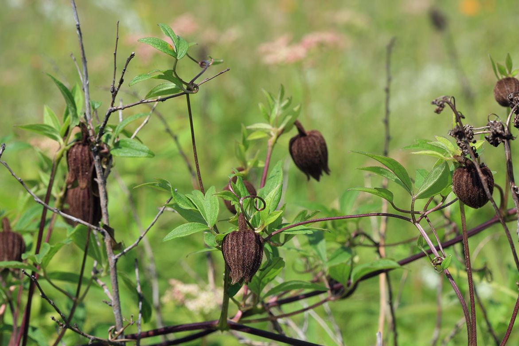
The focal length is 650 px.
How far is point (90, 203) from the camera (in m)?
0.275
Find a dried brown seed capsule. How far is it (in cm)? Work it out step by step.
Pixel: (243, 253)
Edge pixels: (237, 282), (243, 215)
Apparent size = sqrt((243 - 237)^2 + (282 - 215)^2) = 67 px
Real size: about 2.3 cm
Depth = focal length * real size / apparent size = 650 * 2.3 / 67 = 22.3 cm
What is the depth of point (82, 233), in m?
0.284
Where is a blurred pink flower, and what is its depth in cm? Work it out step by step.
Pixel: (299, 48)
Edge pixels: (261, 54), (343, 37)
Apparent size = sqrt((343 - 261)^2 + (54 - 37)^2) = 84 px
Real size: about 8.7 cm
Depth = focal length * real size / apparent size = 650 * 8.7 / 84 = 67.3 cm
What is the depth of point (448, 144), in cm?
22.8
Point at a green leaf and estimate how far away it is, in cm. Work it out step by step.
Pixel: (295, 286)
Edge pixels: (265, 294), (327, 288)
Apparent size = sqrt((327 - 265)^2 + (294 - 288)^2) = 62 px
Real size: about 2.5 cm
Depth = focal length * real size / apparent size = 650 * 2.5 / 62 = 26.2 cm
